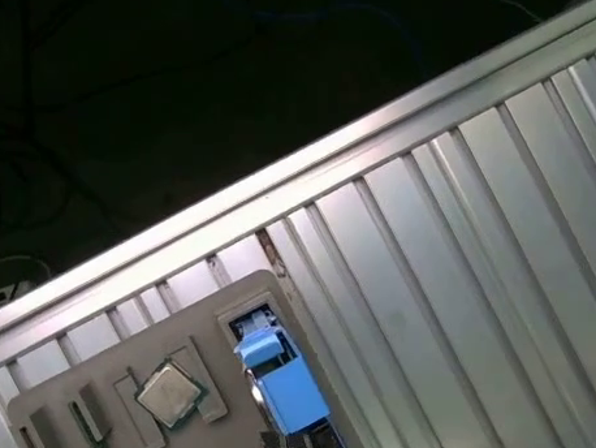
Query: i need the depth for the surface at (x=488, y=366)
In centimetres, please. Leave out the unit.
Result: 37.9
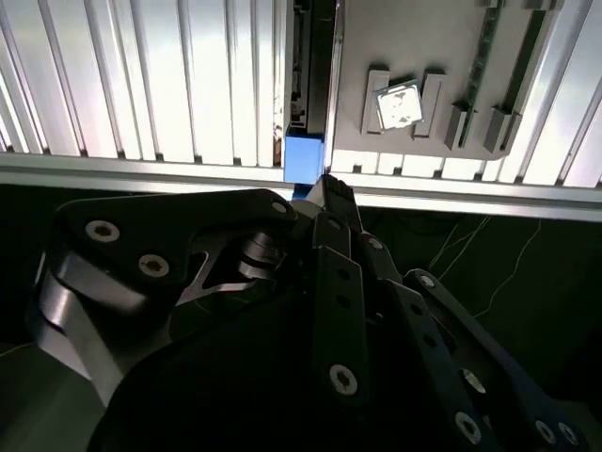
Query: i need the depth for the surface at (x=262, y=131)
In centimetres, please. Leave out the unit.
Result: 35.6
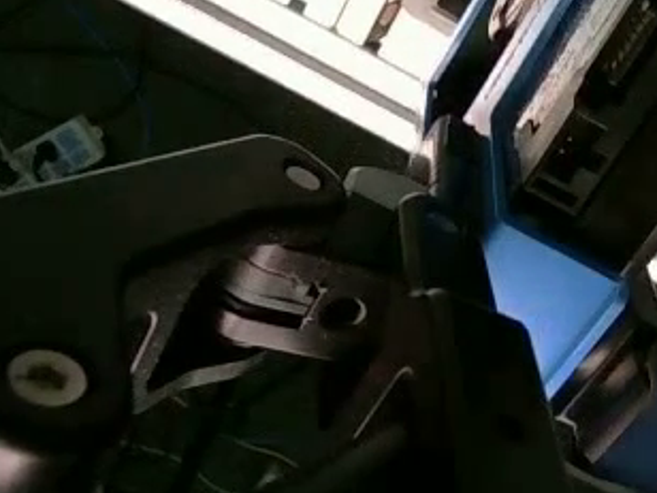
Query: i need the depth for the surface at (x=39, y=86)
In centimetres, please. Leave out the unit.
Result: 138.3
